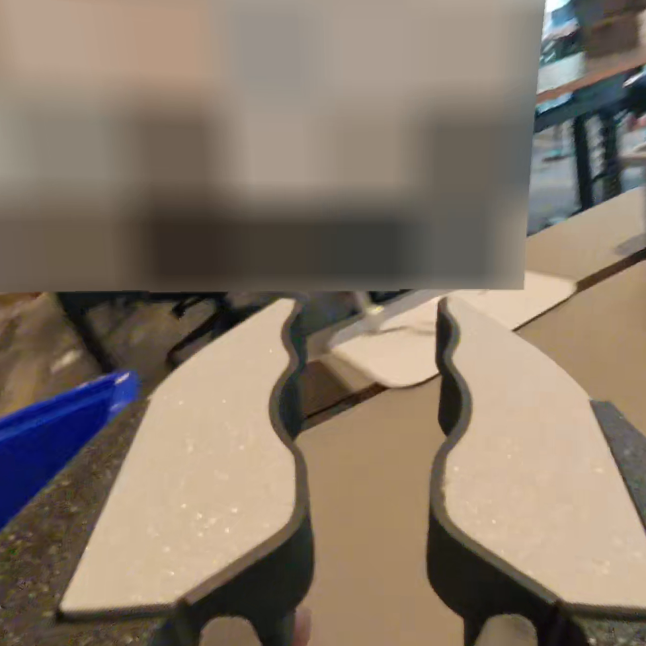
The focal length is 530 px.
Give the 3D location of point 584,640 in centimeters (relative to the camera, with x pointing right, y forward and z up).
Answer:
(2.9, 5.4, -3.5)

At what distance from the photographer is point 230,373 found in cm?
10.1

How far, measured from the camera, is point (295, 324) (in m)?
0.117

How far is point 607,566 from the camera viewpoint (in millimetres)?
61

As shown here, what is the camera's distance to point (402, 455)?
37.9 cm

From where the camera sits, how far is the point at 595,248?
0.586 meters

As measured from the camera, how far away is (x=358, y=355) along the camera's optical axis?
53.1 cm

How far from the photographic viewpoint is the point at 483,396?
0.297ft

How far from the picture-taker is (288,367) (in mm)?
101

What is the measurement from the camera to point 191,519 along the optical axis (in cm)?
7.2
